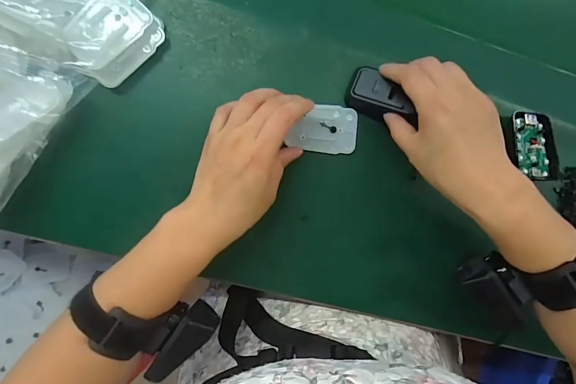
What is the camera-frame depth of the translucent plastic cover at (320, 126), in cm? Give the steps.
Opposite edges: (284, 139), (356, 139)
True size across the view ≈ 6.9 cm
Size in pixels = 356 − 284 = 72 px
Focal length ≈ 340 px
Depth = focal length × true size ÷ size in pixels = 340 × 6.9 ÷ 72 = 32.6 cm
